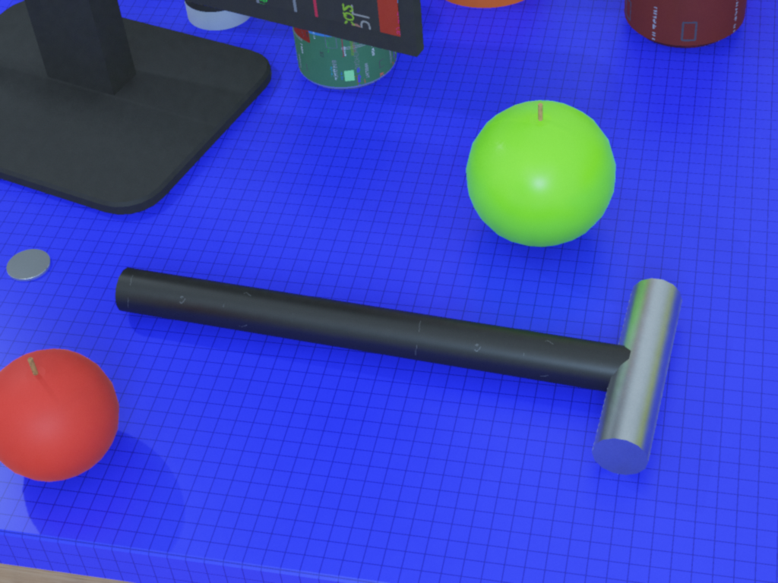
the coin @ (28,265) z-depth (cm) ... 81.1
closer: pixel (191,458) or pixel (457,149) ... pixel (191,458)
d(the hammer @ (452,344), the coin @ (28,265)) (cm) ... 26.4
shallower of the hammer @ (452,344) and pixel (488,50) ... hammer @ (452,344)
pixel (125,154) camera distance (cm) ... 86.5
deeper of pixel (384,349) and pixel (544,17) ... pixel (544,17)
